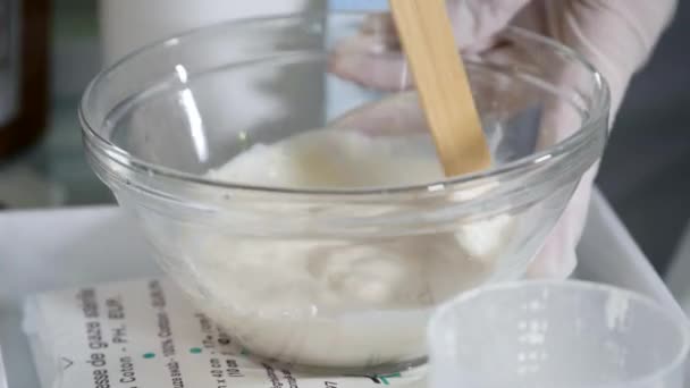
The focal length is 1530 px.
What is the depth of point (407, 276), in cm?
49.9
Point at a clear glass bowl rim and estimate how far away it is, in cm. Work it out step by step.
Position in the image: (419, 188)
Edge pixels: (78, 116), (605, 125)
Size in pixels = sqrt((605 - 78)^2 + (125 - 116)^2) = 527 px
Physical size: about 17.0 cm
Distance from the camera = focal length * physical size / size in pixels = 1530 * 17.0 / 527 = 49.4 cm
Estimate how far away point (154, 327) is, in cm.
55.4
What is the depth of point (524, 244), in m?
0.517
